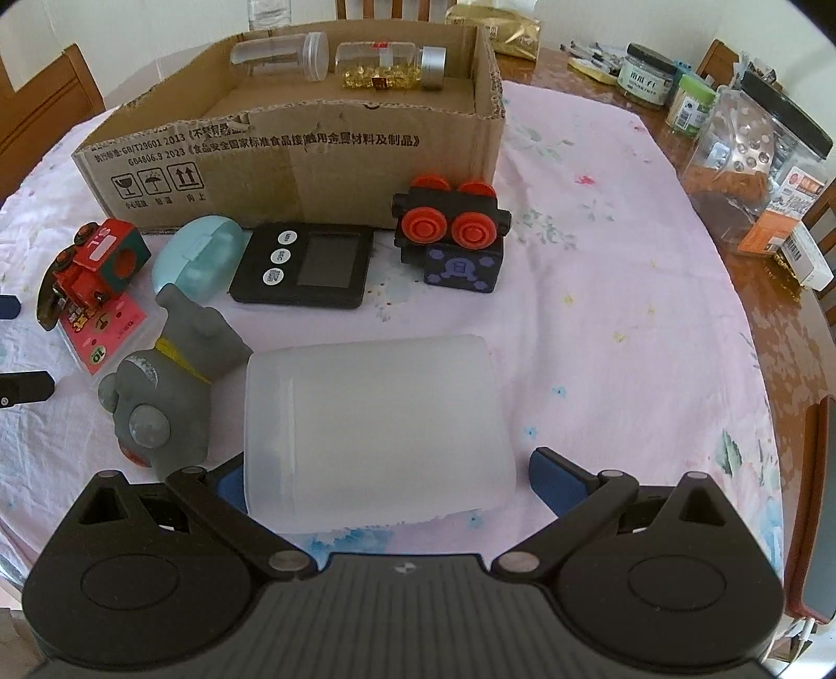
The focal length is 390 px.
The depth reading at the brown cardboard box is 15.1 centimetres.
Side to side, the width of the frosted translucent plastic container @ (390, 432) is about 8.2 centimetres.
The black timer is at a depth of 18.6 centimetres.
